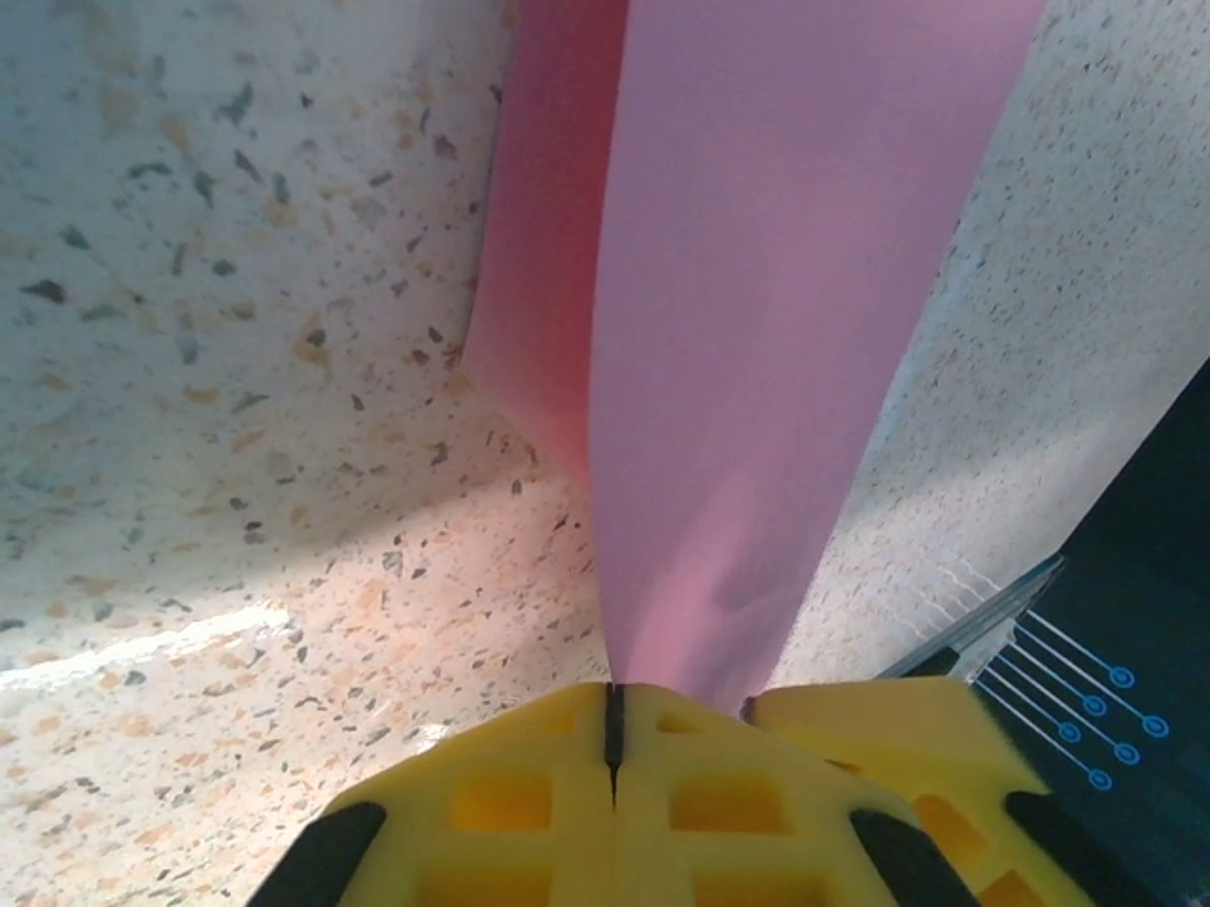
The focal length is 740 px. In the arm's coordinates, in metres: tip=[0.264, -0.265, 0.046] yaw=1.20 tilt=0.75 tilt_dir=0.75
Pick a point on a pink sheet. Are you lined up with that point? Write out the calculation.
Pink sheet: at (757, 376)
Spot straight below the gripper: (467, 551)
Offset right in the image ≈ 0.049 m
Offset up in the image ≈ 0.016 m
Image right, in the arm's axes = (cos(yaw), sin(yaw)) = (cos(1.20), sin(1.20)) = (0.362, 0.932)
Image up, in the arm's axes = (-sin(yaw), cos(yaw)) = (-0.932, 0.362)
Move = offset right × image right + offset up × image up = 0.049 × (0.362, 0.932) + 0.016 × (-0.932, 0.362) = (0.003, 0.051) m
Target = tip + move = (0.264, -0.265) + (0.003, 0.051) = (0.267, -0.214) m
Distance to move = √(0.003² + 0.051²) = 0.051 m
Lined up (within 0.02 m)? 0.051 ≥ 0.02, so no
